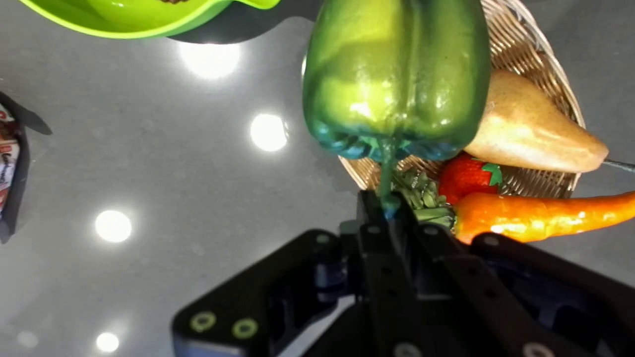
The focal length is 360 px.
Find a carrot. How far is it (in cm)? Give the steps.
Pixel: (540, 215)
Edges: (544, 198), (545, 239)
Apparent span = √((545 − 544)² + (239 − 198)²) = 41 px
Physical span ≈ 2.9 cm
Distance = focal length × physical span ÷ apparent span = 360 × 2.9 ÷ 41 = 25.5 cm
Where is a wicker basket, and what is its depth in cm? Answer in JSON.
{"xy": [516, 34], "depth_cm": 25.3}
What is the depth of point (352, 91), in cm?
13.9
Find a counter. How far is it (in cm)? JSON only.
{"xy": [198, 278], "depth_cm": 38.4}
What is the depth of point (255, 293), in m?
0.09
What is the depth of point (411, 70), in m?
0.14
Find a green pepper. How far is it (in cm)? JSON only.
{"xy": [396, 74], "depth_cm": 13.5}
